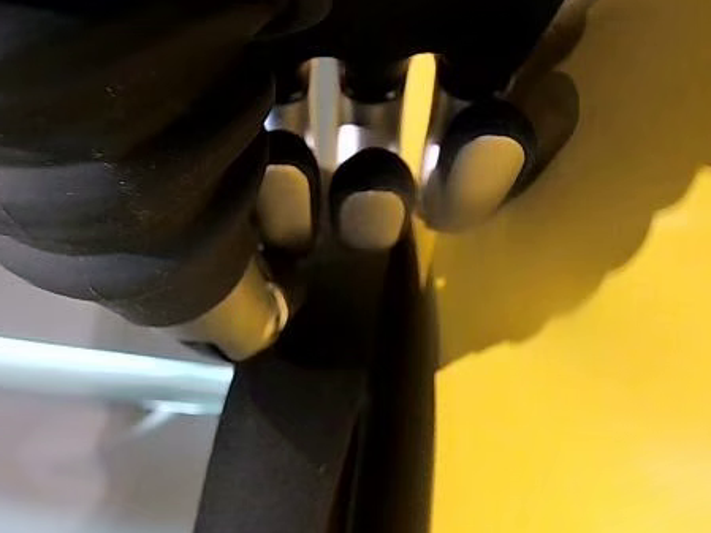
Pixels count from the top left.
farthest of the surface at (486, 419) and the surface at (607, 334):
the surface at (486, 419)
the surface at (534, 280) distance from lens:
104 mm
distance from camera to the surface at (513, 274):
110 mm
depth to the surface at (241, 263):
89 mm
